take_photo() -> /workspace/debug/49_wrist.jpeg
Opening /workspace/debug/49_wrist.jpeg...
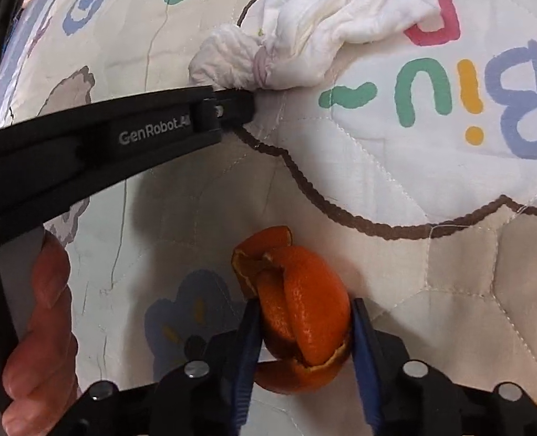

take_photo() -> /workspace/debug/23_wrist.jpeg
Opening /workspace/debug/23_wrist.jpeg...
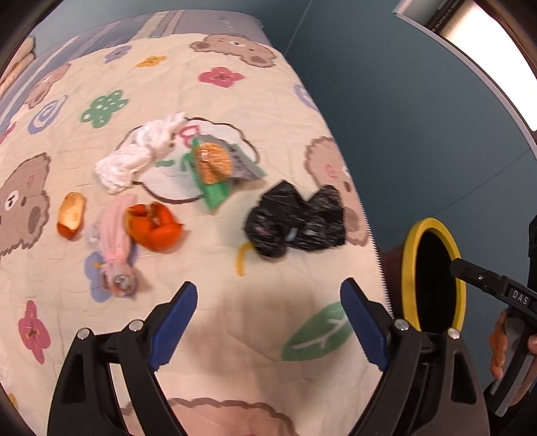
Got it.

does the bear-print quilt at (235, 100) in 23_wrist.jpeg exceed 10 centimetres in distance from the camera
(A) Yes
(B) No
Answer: A
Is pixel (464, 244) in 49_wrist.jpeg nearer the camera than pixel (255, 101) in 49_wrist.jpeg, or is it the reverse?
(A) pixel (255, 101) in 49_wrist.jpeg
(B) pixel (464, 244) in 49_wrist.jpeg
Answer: B
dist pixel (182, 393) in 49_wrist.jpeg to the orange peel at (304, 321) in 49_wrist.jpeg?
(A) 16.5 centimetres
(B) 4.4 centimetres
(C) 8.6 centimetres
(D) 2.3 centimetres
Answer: B
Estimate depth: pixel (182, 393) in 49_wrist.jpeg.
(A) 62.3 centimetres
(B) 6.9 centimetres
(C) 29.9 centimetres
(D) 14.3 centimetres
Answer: B
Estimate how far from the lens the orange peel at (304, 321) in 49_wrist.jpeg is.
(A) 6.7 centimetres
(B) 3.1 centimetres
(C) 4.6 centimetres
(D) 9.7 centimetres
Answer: D
